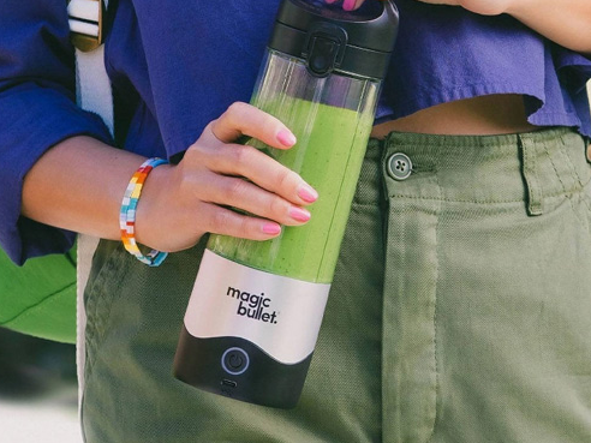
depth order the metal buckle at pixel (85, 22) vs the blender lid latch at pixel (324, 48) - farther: The metal buckle.
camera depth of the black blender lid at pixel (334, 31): 38.4 in.
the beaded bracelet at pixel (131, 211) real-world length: 2.5 in.
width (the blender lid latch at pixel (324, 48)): 0.9 in.
